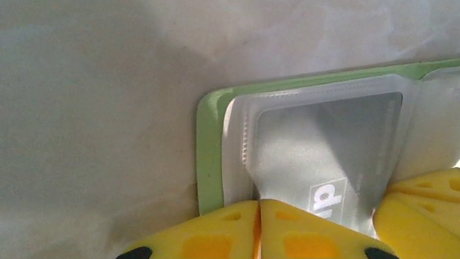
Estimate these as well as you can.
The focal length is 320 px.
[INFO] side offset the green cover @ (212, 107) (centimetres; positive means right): -1.1
